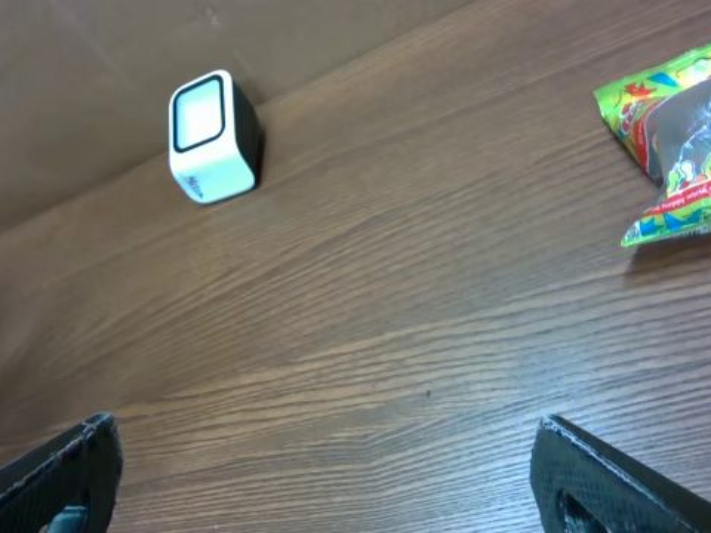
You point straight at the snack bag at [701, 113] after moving 22 cm to the right and 4 cm up.
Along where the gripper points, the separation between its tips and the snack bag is 22 cm.
